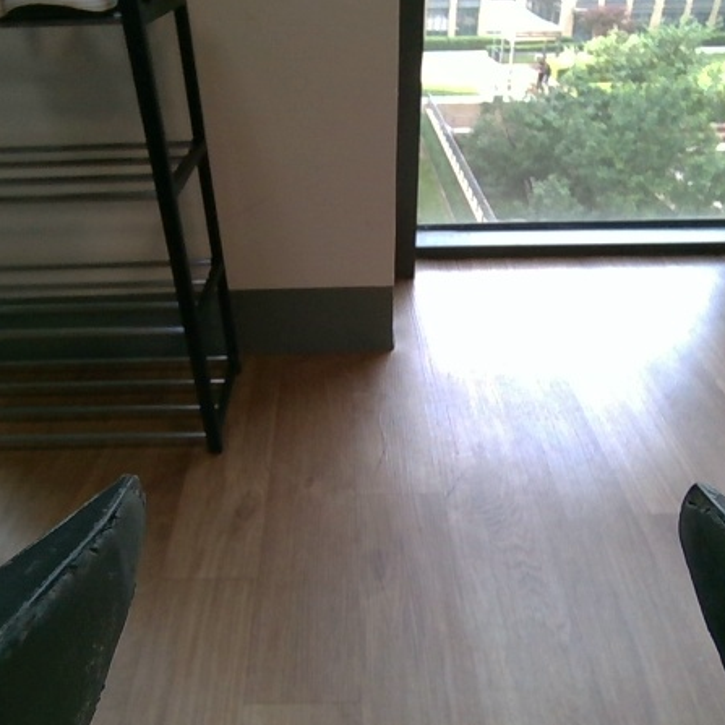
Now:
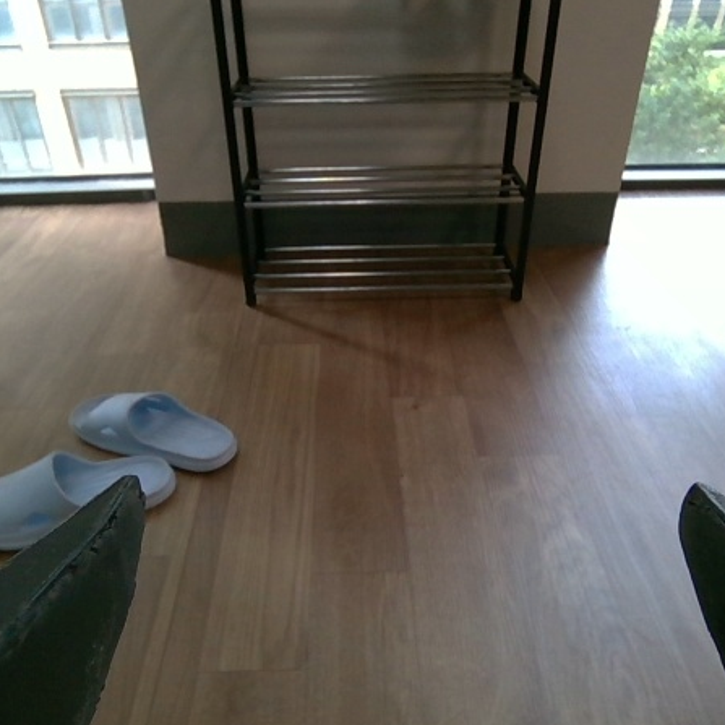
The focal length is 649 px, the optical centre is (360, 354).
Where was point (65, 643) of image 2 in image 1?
on the gripper
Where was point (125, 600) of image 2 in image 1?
on the gripper
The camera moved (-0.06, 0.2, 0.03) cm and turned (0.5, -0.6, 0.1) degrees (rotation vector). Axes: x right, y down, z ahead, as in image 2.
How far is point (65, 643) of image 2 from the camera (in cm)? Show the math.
Same point in image 1: it moves with the camera, so can't triangulate
Estimated depth ≈ 7.6 cm
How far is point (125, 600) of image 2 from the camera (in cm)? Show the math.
Same point in image 1: it moves with the camera, so can't triangulate
Estimated depth ≈ 9.2 cm
